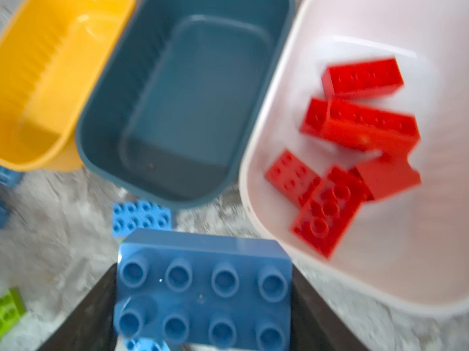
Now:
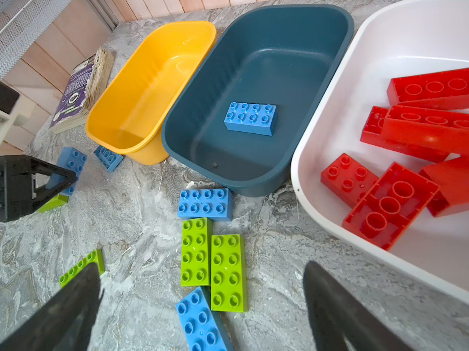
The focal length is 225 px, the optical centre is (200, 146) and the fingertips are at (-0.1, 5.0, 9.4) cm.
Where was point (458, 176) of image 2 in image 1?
[381, 172]
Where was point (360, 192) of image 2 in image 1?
[302, 191]
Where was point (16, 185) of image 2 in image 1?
out of view
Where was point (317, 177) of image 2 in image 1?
[261, 174]
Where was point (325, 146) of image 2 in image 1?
[268, 141]
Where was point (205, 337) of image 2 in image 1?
out of view
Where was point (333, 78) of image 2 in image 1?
[277, 66]
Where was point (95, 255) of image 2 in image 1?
[10, 298]
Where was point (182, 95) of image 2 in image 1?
[100, 83]
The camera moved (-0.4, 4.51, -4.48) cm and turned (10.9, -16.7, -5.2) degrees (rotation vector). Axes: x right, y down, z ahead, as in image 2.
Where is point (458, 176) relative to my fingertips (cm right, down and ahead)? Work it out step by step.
Same point in image 1: (381, 172)
Lens distortion: small
Without the rotation = (381, 172) rotated by (-10.9, 16.7, 5.2) degrees = (539, 265)
Shift in y = 265 − 176 = 89 px
Pixels from centre = 265 − 146 = 119 px
Depth = (focal length × move down − pixels from centre × move ahead) ÷ shift = (225 × 4.51 − 119 × (-4.48)) ÷ 89 = (1014.75 − (-533.12)) ÷ 89 = 1547.87 ÷ 89 = 17.4 cm
Right of the camera = (x − centre x) × depth ÷ focal length = (458 − 200) × 17.4 ÷ 225 = 20.0 cm
Down from the camera = (y − centre y) × depth ÷ focal length = (176 − 146) × 17.4 ÷ 225 = 2.3 cm
From the fingertips = (right, down, depth) − fingertips = (20.0, 2.3, 17.4) − (-0.1, 5.0, 9.4) = (20.1, -2.7, 8.0) cm
If I closed now, would that point be between the fingertips? no
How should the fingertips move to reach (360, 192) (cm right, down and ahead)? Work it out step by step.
Same point in image 1: (302, 191)
Lens distortion: small
Without the rotation = (302, 191) rotated by (-10.9, 16.7, 5.2) degrees = (400, 269)
Shift in y = 269 − 192 = 77 px
Pixels from centre = 269 − 146 = 123 px
Depth = (focal length × move down − pixels from centre × move ahead) ÷ shift = (225 × 4.51 − 123 × (-4.48)) ÷ 77 = (1014.75 − (-551.04)) ÷ 77 = 1565.79 ÷ 77 = 20.3 cm
Right of the camera ≈ 14.5 cm
Down from the camera ≈ 3.9 cm
From the fingertips = (right, down, depth) − fingertips = (14.5, 3.9, 20.3) − (-0.1, 5.0, 9.4) = (14.6, -1.1, 10.9) cm
If I closed now, would that point be between the fingertips? no
